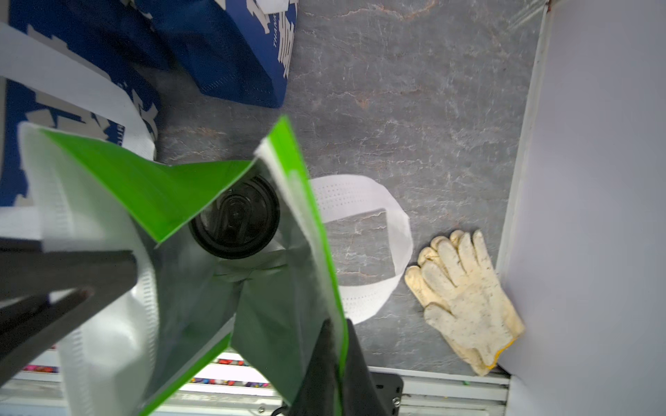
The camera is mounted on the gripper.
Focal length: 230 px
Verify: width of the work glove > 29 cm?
no
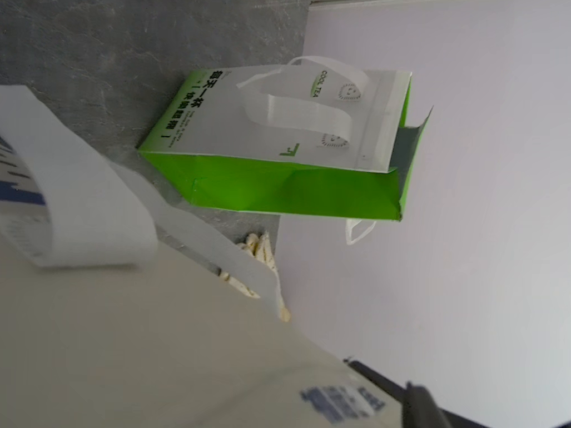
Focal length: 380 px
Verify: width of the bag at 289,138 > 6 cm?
yes
